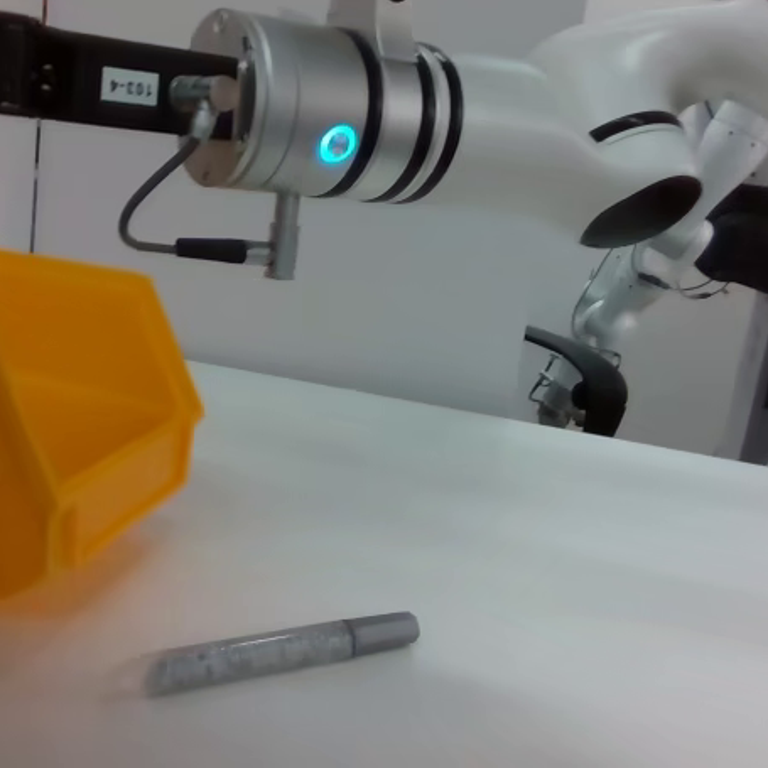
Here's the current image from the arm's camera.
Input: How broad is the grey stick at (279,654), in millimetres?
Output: 15 millimetres.
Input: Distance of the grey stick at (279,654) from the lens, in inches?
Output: 15.0 inches.
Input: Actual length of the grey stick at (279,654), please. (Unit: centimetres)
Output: 12.1 centimetres.
